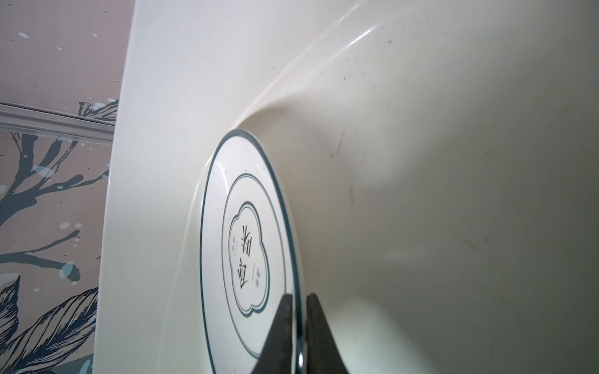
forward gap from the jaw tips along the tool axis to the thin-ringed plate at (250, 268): 5.2 cm
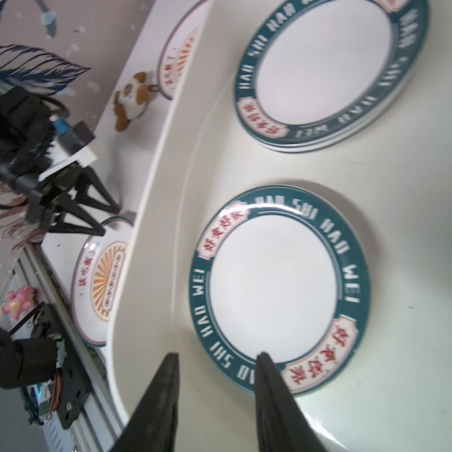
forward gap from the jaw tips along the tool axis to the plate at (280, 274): 14.2 cm
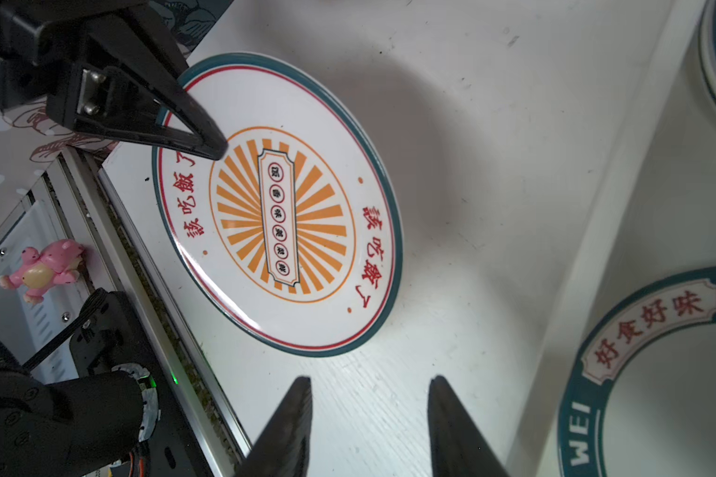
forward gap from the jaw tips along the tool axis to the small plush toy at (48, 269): 19.6 cm
